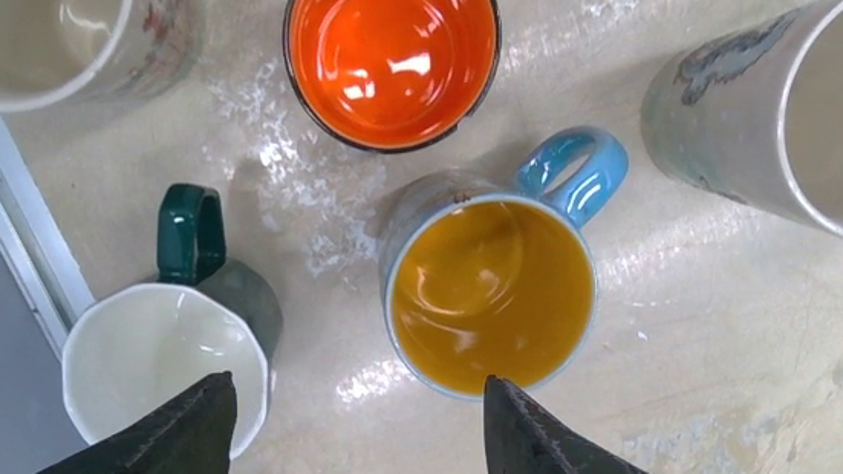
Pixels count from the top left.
Best lateral move for the gripper to line up with the handle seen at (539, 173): right.
For the handle versus the blue-handled mug in the camera frame, the vertical direction is up.
Direction to move the gripper sideways, away from the blue-handled mug: left.
